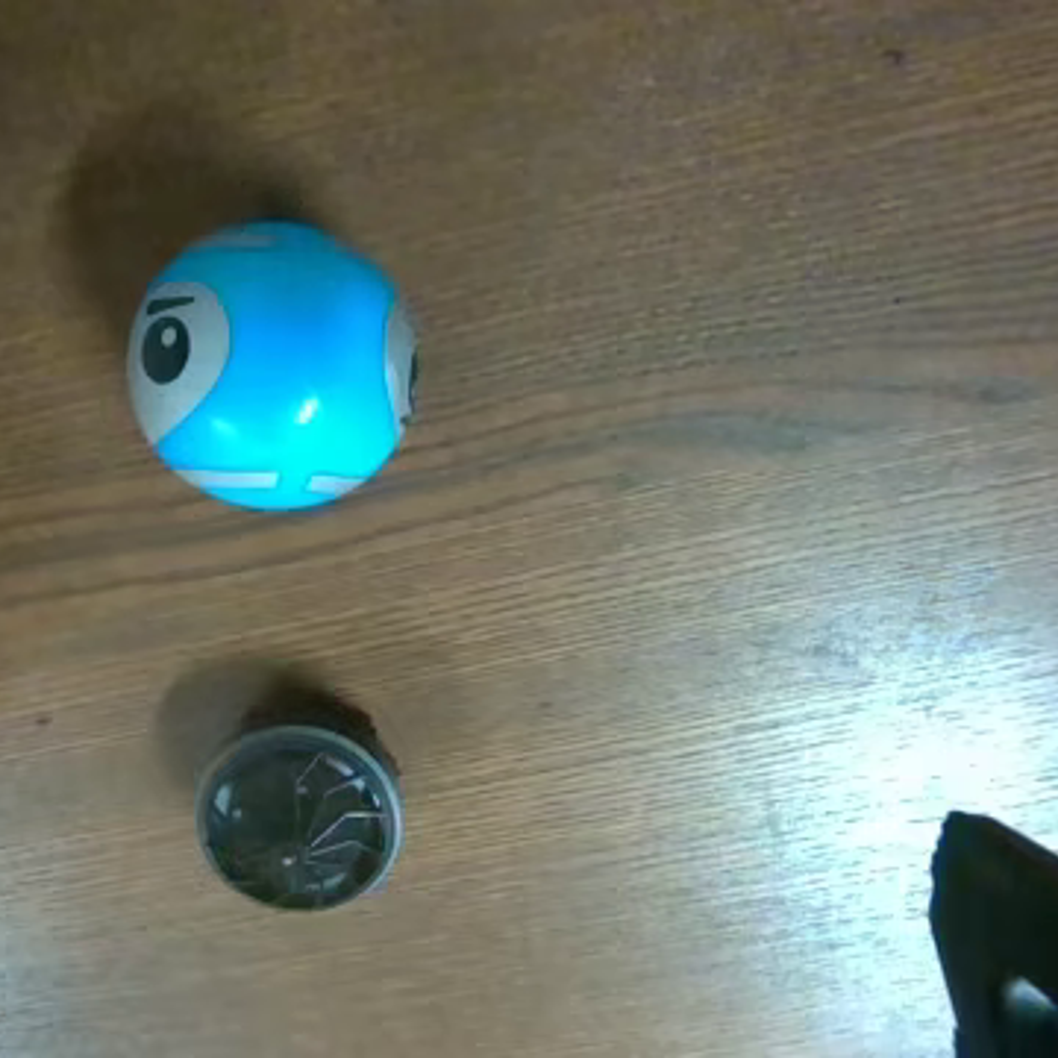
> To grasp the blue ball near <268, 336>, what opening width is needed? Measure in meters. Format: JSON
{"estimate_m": 0.056}
